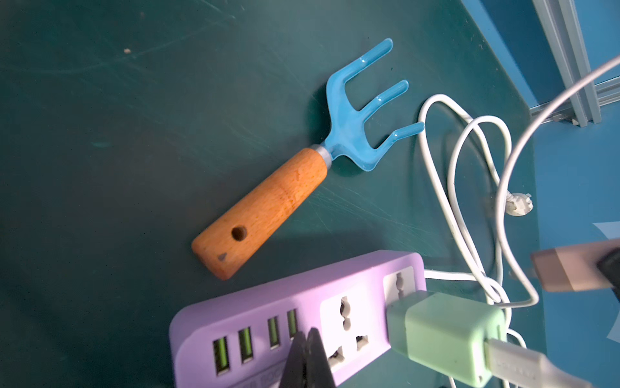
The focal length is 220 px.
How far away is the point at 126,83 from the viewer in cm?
9.2

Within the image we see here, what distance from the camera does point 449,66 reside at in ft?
0.87

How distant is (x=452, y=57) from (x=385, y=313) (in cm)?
31.1

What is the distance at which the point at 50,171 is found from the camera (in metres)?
0.08

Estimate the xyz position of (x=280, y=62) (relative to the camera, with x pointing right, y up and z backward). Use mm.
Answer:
(-16, 86, -134)

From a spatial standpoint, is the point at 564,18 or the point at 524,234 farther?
the point at 524,234

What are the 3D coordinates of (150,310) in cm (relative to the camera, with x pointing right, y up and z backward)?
(-6.6, -4.0, -9.2)

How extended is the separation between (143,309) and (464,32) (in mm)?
443

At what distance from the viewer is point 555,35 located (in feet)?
1.00

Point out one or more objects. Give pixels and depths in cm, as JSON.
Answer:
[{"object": "purple plastic power strip", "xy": [267, 302], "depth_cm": 9.3}]

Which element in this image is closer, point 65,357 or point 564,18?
point 65,357

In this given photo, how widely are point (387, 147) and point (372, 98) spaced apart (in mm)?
41

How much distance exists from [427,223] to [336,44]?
0.17 metres

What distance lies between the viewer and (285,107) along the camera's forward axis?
134 millimetres

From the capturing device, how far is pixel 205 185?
107 millimetres

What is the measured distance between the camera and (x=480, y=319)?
0.339 feet

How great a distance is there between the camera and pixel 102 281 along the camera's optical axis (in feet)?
0.28

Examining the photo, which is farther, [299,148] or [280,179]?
[299,148]
